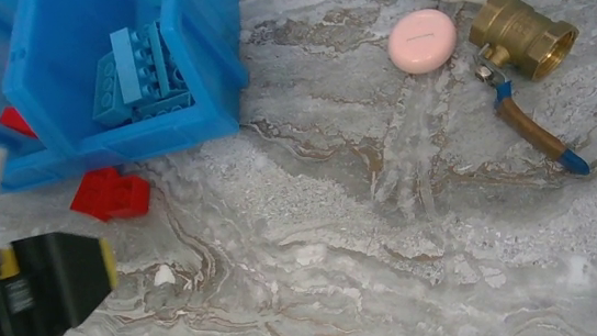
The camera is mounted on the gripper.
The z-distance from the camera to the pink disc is 31.1 centimetres.
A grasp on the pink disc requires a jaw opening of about 4.9 centimetres.
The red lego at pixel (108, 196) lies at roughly 38.5 centimetres from the camera.
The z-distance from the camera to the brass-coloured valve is 27.1 centimetres.
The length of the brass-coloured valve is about 6.4 centimetres.
